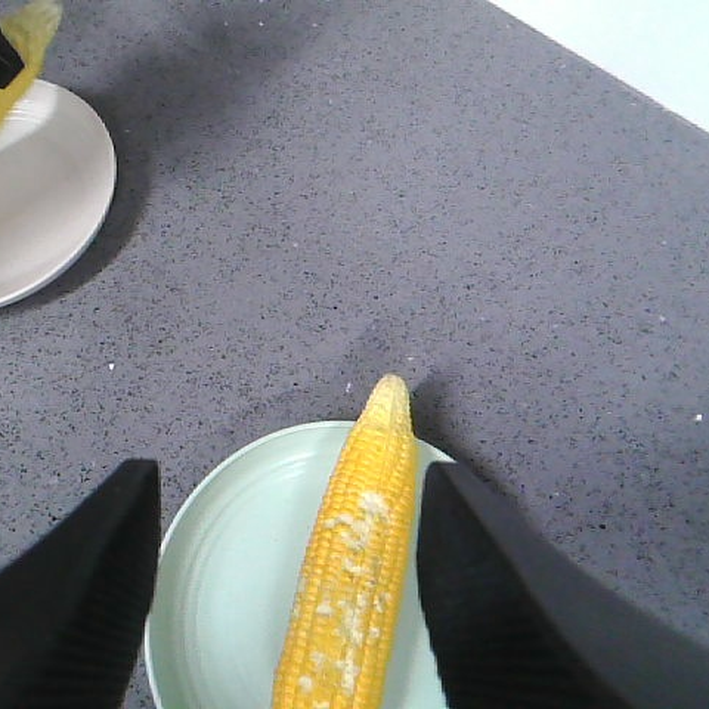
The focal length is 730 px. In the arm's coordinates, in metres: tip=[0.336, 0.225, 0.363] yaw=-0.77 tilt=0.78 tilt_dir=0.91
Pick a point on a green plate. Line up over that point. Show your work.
Green plate: at (237, 538)
Spot straight below the gripper: (338, 597)
Offset right in the picture: about -0.056 m
Offset up in the picture: about 0.032 m
Picture right, in the arm's axes = (cos(yaw), sin(yaw)) = (cos(-0.77), sin(-0.77)) = (0.718, -0.696)
Picture up, in the arm's axes = (-sin(yaw), cos(yaw)) = (0.696, 0.718)
Move = offset right * picture right + offset up * picture up = -0.056 * (0.718, -0.696) + 0.032 * (0.696, 0.718) = (-0.018, 0.062) m
Target = tip + move = (0.336, 0.225) + (-0.018, 0.062) = (0.318, 0.287) m
Length of the move = sqrt((-0.018)^2 + 0.062^2) = 0.065 m
Lined up before moving (within 0.02 m)? 0.065 >= 0.02, so no
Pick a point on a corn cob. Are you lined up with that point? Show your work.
Corn cob: at (338, 646)
Spot straight below the gripper: (338, 597)
Offset right in the picture: about -0.001 m
Offset up in the picture: about -0.020 m
Picture right, in the arm's axes = (cos(yaw), sin(yaw)) = (cos(-0.77), sin(-0.77)) = (0.718, -0.696)
Picture up, in the arm's axes = (-sin(yaw), cos(yaw)) = (0.696, 0.718)
Move = offset right * picture right + offset up * picture up = -0.001 * (0.718, -0.696) + (-0.020) * (0.696, 0.718) = (-0.015, -0.014) m
Target = tip + move = (0.336, 0.225) + (-0.015, -0.014) = (0.321, 0.211) m
Length of the move = sqrt((-0.015)^2 + (-0.014)^2) = 0.021 m
Lined up (within 0.02 m)? 0.021 >= 0.02, so no
